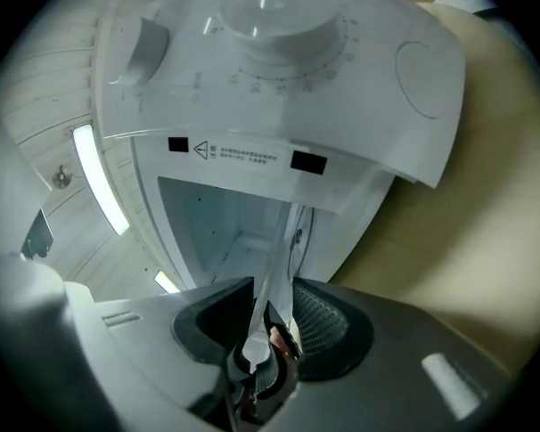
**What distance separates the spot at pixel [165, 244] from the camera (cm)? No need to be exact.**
19 centimetres

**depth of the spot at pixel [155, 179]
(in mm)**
119 millimetres

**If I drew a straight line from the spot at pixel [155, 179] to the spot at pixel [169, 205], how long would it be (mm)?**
45 millimetres

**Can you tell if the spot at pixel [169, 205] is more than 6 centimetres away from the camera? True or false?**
True

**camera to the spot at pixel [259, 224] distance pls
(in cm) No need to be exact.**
48 centimetres

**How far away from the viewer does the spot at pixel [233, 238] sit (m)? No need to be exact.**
0.45 metres

